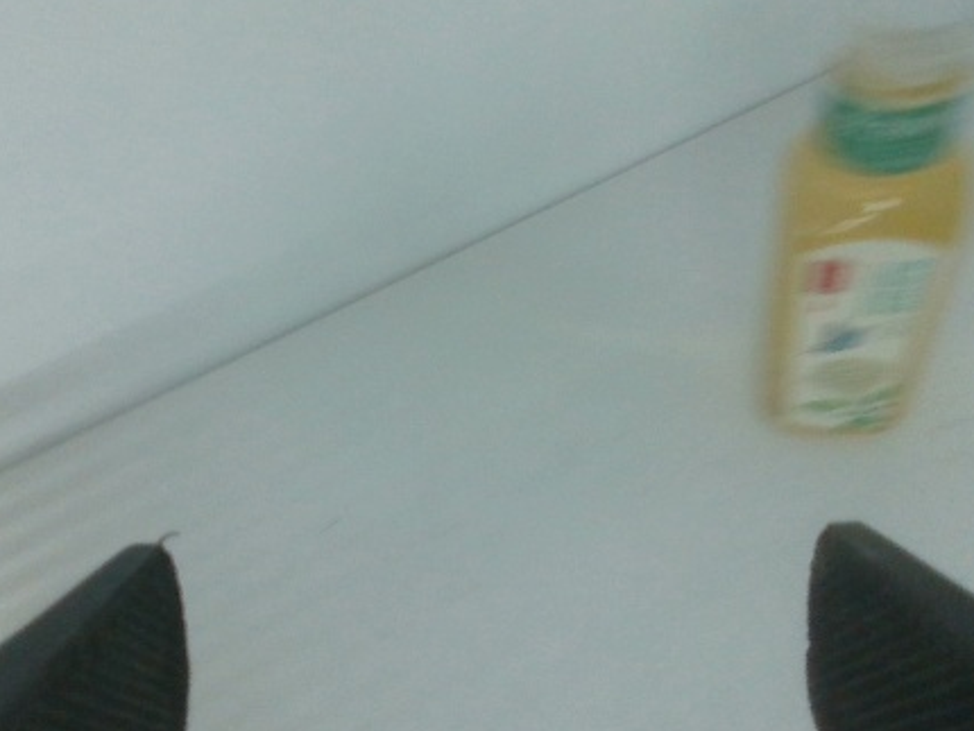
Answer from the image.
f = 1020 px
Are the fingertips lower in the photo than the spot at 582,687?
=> No
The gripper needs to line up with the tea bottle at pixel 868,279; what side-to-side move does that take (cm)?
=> 13.4 cm right
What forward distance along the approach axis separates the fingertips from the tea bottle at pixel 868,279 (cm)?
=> Around 23.1 cm
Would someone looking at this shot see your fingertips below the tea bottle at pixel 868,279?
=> Yes
